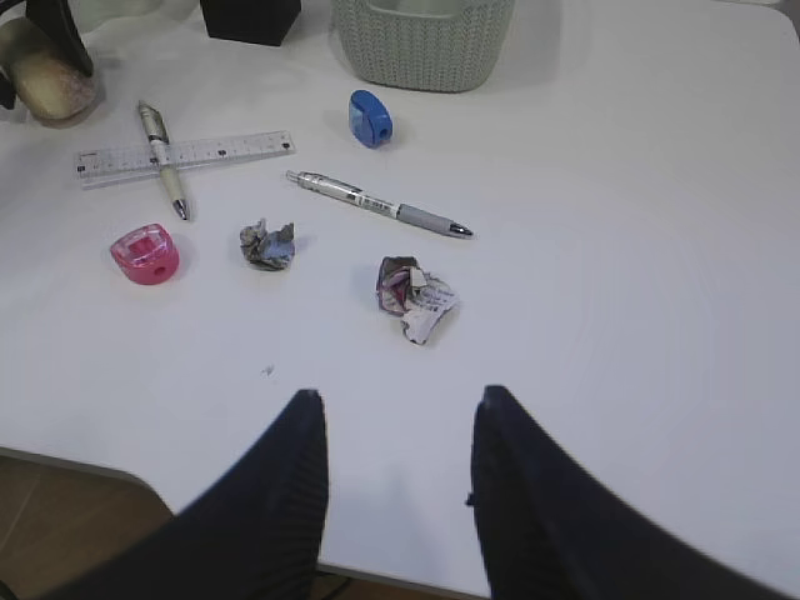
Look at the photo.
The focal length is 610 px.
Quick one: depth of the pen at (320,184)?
It's roughly 458 millimeters from the lens.

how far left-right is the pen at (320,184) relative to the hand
Looks like 51 millimeters left.

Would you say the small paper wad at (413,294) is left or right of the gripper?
Easy: right.

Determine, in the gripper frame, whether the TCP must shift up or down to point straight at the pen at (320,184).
Move the gripper down.

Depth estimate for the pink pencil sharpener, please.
Roughly 409 millimeters.

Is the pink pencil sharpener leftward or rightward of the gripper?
Left, no doubt.

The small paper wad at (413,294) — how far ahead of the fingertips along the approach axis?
248 millimeters.

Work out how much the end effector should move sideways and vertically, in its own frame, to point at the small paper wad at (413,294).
Go 15 millimeters right and 98 millimeters down.

